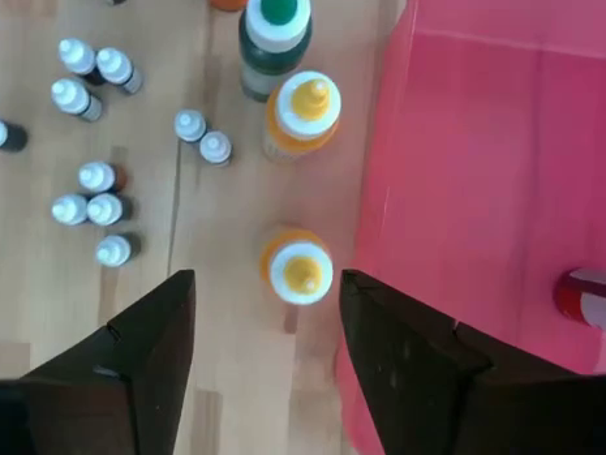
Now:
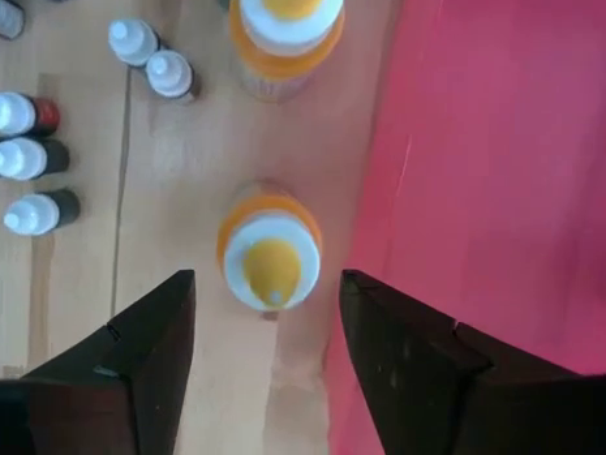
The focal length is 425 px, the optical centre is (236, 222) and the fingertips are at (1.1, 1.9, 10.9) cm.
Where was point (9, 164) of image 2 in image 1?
[101, 214]
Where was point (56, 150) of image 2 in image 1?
[126, 203]
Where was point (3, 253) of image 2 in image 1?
[78, 283]
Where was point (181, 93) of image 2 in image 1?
[223, 160]
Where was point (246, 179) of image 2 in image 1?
[271, 221]
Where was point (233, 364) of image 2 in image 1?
[262, 370]
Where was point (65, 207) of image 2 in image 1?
[133, 245]
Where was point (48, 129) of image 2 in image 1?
[120, 187]
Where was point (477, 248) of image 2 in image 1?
[447, 269]
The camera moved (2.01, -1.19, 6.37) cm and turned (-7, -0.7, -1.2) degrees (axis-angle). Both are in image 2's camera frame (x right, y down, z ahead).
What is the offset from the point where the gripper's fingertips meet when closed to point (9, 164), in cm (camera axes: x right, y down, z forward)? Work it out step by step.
In image 1: (101, 214)
Lens distortion: small
Corrected for the turn = (101, 214) rotated by (7, 0.7, 1.2) degrees = (106, 159)
Parallax in x = 106 - 9 = 97 px
Pixels from centre = 106 - 236 = -130 px
Depth = (focal length × move right - pixels from centre × move ahead) / parallax = (425 × 2.01 - (-130) × 6.37) / 97 = (854.25 - (-828.1)) / 97 = 1682.35 / 97 = 17.3 cm
Right of the camera = (x - centre x) × depth / focal length = (9 - 236) × 17.3 / 425 = -9.2 cm
Down from the camera = (y - centre y) × depth / focal length = (164 - 222) × 17.3 / 425 = -2.4 cm
Offset = (right, down, depth) - fingertips = (-9.2, -2.4, 17.3) - (1.1, 1.9, 10.9) = (-10.3, -4.3, 6.4) cm
Is that point where the fingertips would close? no
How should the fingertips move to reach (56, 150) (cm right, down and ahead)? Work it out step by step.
In image 1: (126, 203)
Lens distortion: small
Corrected for the turn = (126, 203) rotated by (7, 0.7, 1.2) degrees = (131, 148)
Parallax in x = 131 - 56 = 75 px
Pixels from centre = 131 - 236 = -105 px
Depth = (focal length × move right - pixels from centre × move ahead) / parallax = (425 × 2.01 - (-105) × 6.37) / 75 = (854.25 - (-668.85)) / 75 = 1523.1 / 75 = 20.3 cm
Right of the camera = (x - centre x) × depth / focal length = (56 - 236) × 20.3 / 425 = -8.6 cm
Down from the camera = (y - centre y) × depth / focal length = (150 - 222) × 20.3 / 425 = -3.4 cm
Offset = (right, down, depth) - fingertips = (-8.6, -3.4, 20.3) - (1.1, 1.9, 10.9) = (-9.7, -5.3, 9.4) cm
Is that point where the fingertips would close? no
